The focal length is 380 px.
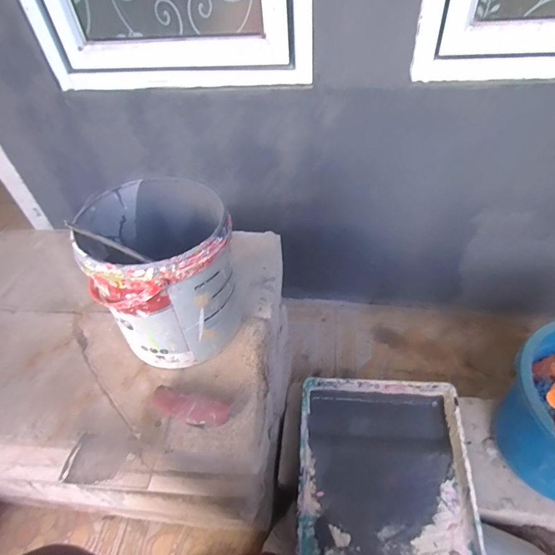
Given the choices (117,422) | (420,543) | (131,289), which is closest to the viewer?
(131,289)

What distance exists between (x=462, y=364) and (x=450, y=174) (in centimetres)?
47.7

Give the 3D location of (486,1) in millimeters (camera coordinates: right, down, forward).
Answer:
(318, -420, 577)

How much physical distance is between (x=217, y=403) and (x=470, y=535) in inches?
18.48

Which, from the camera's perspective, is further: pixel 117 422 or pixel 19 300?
pixel 19 300

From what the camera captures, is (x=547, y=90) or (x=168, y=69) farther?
(x=168, y=69)

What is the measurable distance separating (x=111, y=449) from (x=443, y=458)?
1.814 ft

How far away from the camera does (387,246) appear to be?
3.009 feet

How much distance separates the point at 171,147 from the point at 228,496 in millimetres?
679

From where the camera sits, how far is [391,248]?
921 mm

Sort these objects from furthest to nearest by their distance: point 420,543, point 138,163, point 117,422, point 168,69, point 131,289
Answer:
point 138,163 → point 168,69 → point 420,543 → point 117,422 → point 131,289

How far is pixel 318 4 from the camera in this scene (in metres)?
0.592

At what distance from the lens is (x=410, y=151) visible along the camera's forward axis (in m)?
0.741

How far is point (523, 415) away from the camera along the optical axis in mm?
607

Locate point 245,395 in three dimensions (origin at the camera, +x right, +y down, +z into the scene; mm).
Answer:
(-42, 153, 494)

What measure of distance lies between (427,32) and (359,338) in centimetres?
69.3

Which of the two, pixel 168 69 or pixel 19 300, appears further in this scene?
pixel 168 69

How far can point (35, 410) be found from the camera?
492 mm

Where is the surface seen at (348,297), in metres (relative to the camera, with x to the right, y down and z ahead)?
(0.201, 0.056, 1.076)

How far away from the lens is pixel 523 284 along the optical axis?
93.0 centimetres

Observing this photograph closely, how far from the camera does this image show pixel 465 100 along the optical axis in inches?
26.28

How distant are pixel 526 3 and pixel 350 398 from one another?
73.1 centimetres

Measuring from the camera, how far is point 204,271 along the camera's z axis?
422 mm
